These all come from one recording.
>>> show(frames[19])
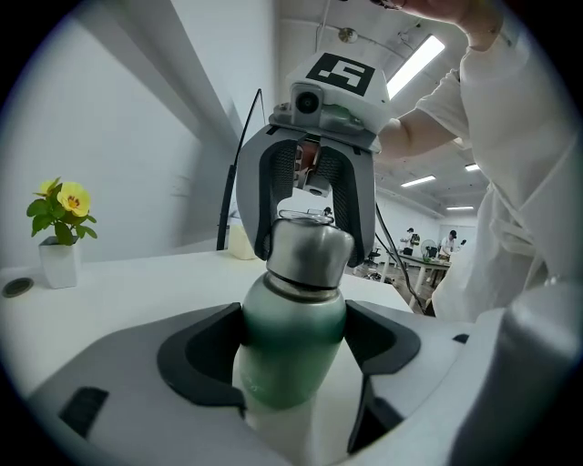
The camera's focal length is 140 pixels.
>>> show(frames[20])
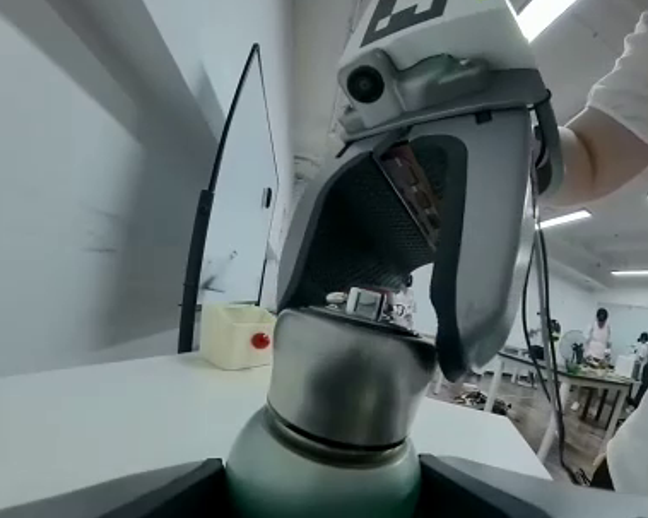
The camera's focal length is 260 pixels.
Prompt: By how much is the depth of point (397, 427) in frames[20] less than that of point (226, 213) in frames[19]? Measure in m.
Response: 0.598 m

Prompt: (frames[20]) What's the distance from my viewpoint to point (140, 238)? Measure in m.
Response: 0.846 m

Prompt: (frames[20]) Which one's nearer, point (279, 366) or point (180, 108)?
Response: point (279, 366)

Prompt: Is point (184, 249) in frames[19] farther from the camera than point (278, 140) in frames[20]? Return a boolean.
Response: false

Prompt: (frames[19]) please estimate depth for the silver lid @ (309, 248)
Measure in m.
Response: 0.075 m

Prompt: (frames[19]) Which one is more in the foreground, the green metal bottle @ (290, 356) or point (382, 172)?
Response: the green metal bottle @ (290, 356)

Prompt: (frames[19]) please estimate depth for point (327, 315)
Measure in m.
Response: 0.077 m

